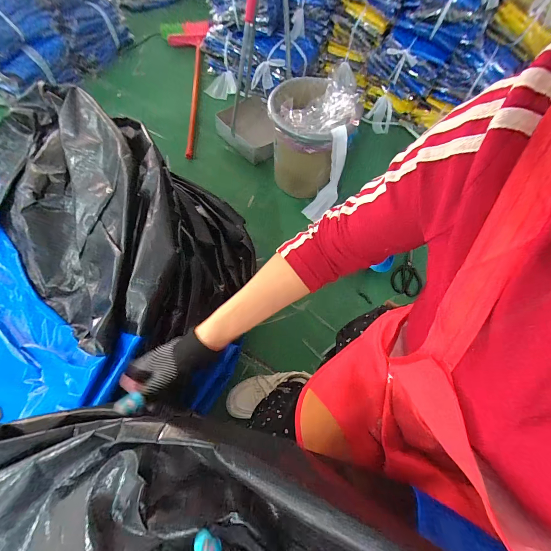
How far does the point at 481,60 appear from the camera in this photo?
3.726ft

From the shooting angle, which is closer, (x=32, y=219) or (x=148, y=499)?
(x=148, y=499)

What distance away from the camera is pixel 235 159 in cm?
125.3

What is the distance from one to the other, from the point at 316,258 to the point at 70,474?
0.35 m

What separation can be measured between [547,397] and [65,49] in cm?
174.8

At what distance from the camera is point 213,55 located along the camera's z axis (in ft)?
4.19

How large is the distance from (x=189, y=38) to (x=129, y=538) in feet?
6.29

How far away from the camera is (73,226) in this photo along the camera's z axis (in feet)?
2.07

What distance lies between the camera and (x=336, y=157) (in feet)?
2.97

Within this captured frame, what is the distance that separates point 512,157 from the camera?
162 millimetres

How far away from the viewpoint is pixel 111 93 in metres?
1.33

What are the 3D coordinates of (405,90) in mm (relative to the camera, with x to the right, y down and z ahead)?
(577, -822, 1261)

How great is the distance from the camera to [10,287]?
661 millimetres

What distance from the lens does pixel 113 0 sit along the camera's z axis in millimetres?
1254

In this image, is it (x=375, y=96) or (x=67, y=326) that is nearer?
(x=67, y=326)

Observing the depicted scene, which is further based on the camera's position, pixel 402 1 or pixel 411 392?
pixel 402 1

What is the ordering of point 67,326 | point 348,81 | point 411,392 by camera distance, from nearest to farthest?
point 411,392, point 67,326, point 348,81

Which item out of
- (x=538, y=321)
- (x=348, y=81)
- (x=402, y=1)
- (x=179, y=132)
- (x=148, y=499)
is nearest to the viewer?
(x=538, y=321)

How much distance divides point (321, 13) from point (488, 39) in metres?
0.69

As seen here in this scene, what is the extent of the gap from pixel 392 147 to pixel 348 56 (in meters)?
0.47

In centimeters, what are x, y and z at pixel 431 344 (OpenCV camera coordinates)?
(13.1, 5.8, 23.8)

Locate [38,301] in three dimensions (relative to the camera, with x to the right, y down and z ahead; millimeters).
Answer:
(-522, 58, 624)

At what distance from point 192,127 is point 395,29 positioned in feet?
2.81
